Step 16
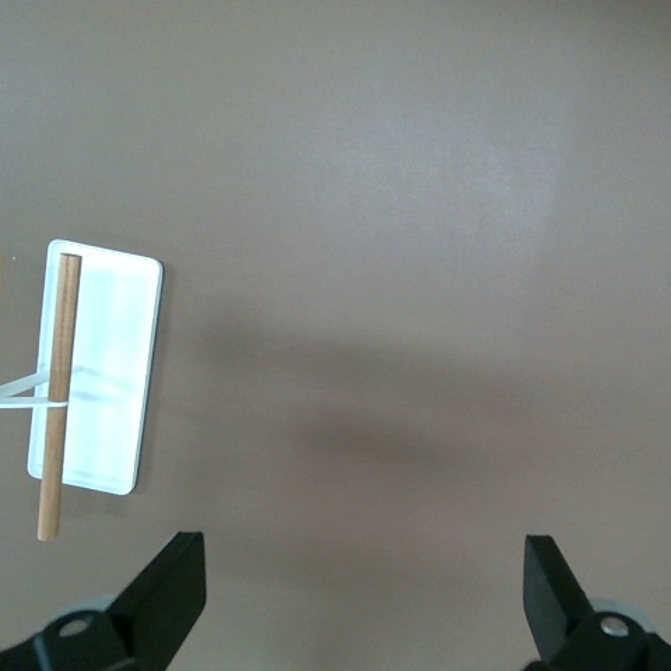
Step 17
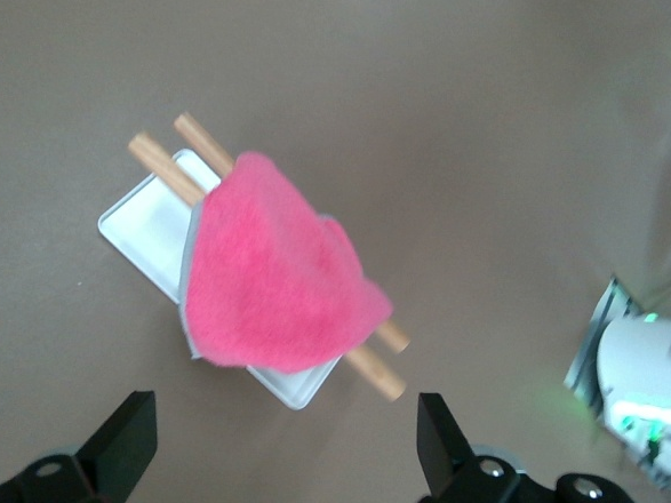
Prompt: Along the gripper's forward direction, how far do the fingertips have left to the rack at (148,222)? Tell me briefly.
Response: Still 21.5 centimetres.

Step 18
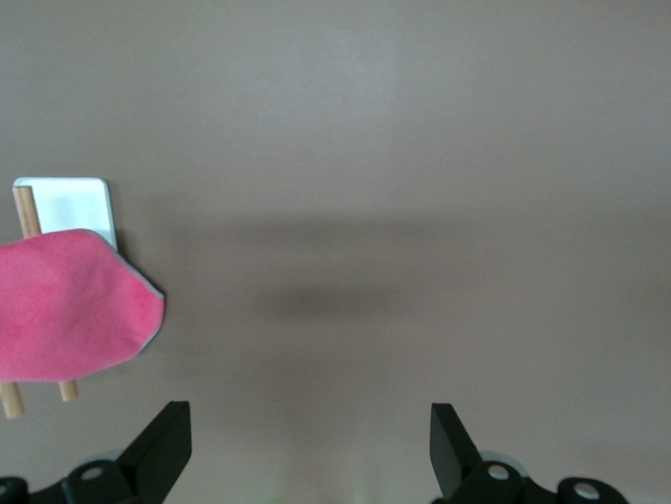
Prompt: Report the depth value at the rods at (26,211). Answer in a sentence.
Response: It's about 39.2 centimetres away.

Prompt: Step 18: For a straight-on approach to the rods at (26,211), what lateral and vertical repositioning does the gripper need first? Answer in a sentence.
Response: Move 29.4 centimetres to the left and 8.6 centimetres up.

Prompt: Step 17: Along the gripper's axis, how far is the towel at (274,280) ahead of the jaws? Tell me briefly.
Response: 10.6 centimetres or so.

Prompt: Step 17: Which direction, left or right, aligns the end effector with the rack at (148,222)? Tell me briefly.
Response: Left, I think.

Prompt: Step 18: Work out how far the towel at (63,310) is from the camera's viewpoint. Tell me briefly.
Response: 42.1 centimetres.

